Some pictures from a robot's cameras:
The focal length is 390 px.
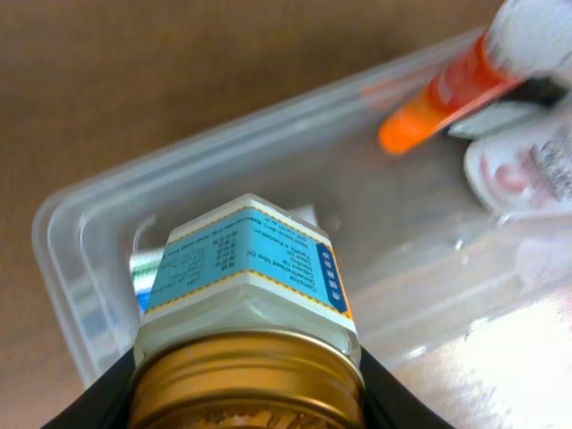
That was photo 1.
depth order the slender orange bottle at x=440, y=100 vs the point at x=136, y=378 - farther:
slender orange bottle at x=440, y=100
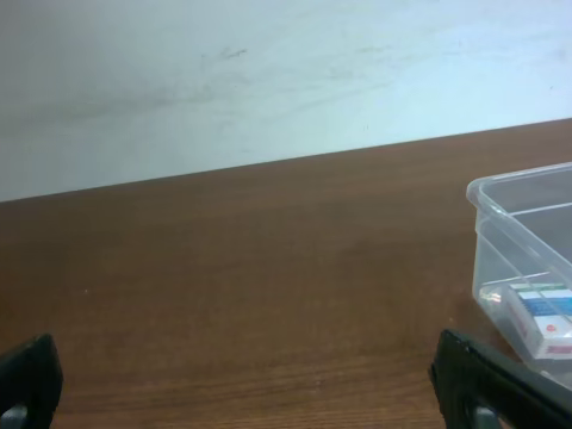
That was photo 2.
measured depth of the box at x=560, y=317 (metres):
0.252
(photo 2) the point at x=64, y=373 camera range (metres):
0.302
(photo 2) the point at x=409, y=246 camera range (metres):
0.400
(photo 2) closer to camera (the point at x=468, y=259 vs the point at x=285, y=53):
point at x=468, y=259
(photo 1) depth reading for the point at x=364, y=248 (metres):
0.292
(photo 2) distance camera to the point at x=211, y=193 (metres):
0.552
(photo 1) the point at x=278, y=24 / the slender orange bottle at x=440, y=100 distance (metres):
0.143
